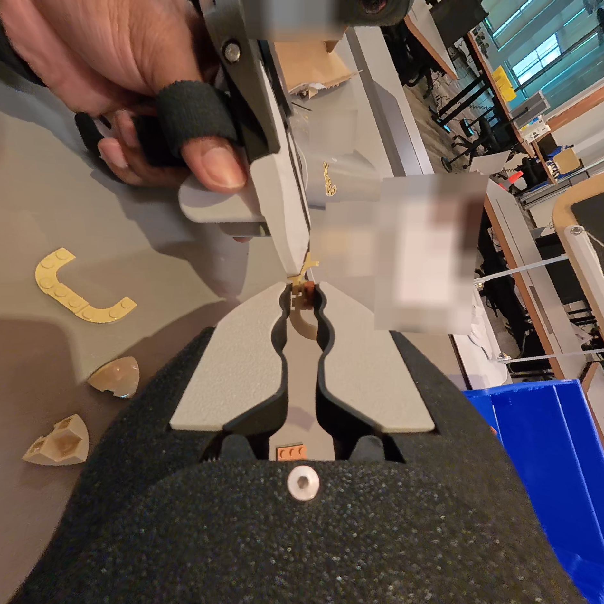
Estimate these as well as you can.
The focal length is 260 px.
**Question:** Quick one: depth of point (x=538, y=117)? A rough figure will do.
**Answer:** Around 309 centimeters.

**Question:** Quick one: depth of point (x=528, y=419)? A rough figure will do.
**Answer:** Around 36 centimeters.

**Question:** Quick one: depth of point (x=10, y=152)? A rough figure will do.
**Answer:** Around 15 centimeters.

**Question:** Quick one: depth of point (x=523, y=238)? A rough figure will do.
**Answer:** Around 162 centimeters.

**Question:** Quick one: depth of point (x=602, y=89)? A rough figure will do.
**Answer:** Around 408 centimeters.

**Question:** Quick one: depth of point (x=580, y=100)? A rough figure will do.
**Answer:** Around 450 centimeters.

